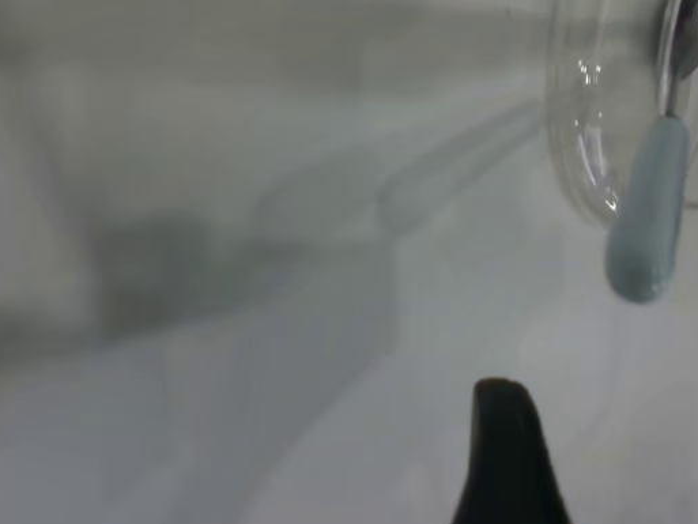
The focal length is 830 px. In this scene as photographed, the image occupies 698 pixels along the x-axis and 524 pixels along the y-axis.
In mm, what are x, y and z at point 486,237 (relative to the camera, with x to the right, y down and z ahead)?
(32, -6, 195)

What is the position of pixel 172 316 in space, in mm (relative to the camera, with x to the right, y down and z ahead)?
(-28, 9, 132)

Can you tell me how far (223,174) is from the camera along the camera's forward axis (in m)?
0.13

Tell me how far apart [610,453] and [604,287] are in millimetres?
65

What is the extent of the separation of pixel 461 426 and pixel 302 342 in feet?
0.22

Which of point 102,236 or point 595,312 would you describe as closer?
point 102,236

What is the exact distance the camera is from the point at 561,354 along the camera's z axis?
23.6 centimetres

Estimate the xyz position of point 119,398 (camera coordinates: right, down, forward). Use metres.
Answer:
(-0.035, 0.021, 0.128)

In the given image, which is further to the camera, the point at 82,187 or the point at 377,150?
the point at 377,150

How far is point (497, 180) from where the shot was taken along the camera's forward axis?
19.3cm

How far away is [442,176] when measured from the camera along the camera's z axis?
17.7 cm

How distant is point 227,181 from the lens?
5.30 inches

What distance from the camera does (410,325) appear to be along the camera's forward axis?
0.591 ft

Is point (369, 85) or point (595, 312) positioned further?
point (595, 312)

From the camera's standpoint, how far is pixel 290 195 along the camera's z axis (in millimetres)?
146

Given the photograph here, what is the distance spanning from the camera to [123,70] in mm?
117

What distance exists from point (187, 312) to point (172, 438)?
0.069 feet

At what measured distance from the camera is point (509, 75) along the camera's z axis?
188 millimetres

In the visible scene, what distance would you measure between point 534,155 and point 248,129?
0.298ft

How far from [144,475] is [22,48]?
68mm

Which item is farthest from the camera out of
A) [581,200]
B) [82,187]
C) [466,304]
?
[581,200]

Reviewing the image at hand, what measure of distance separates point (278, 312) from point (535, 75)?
9.0 cm

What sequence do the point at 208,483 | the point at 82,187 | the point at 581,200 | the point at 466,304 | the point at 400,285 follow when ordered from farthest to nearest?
the point at 581,200
the point at 466,304
the point at 400,285
the point at 208,483
the point at 82,187
